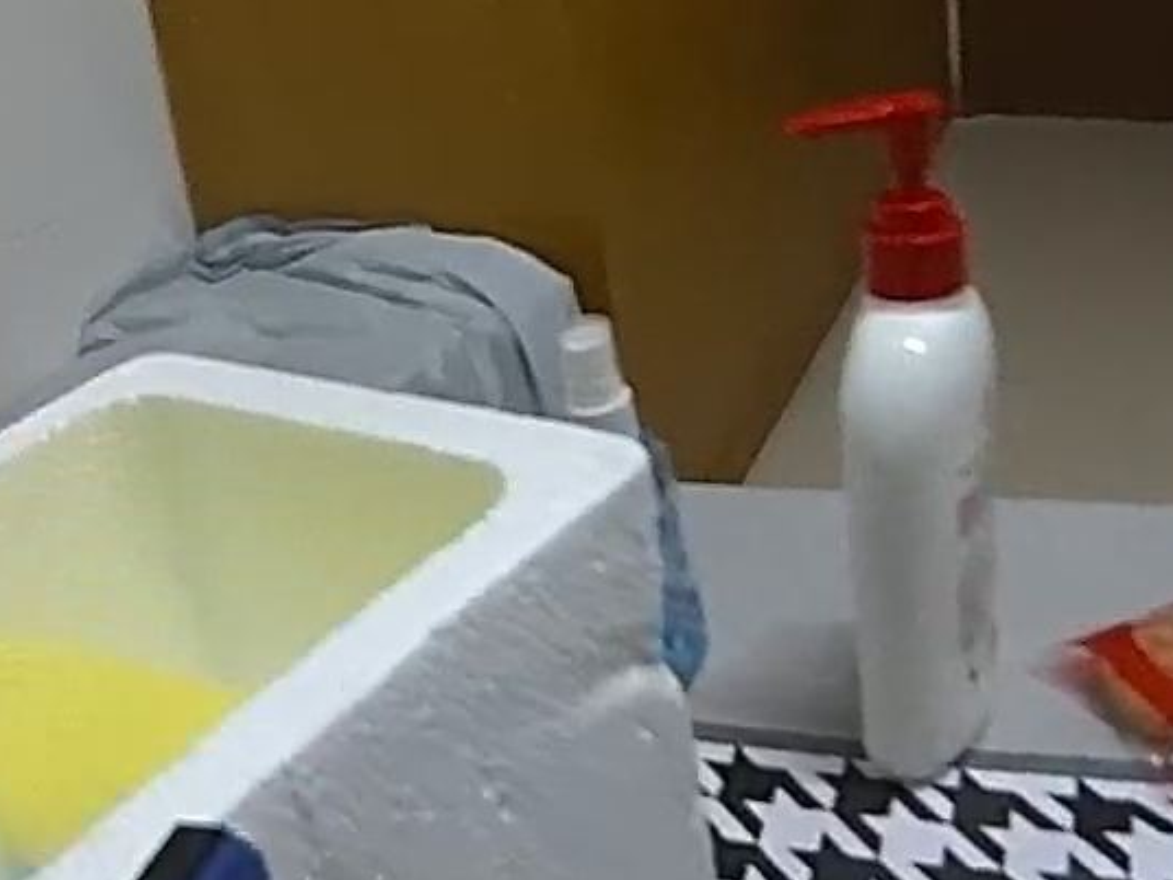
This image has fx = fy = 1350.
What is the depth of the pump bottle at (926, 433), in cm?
37.0
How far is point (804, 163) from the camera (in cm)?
233.0
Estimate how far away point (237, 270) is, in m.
1.558
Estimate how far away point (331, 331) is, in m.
1.370
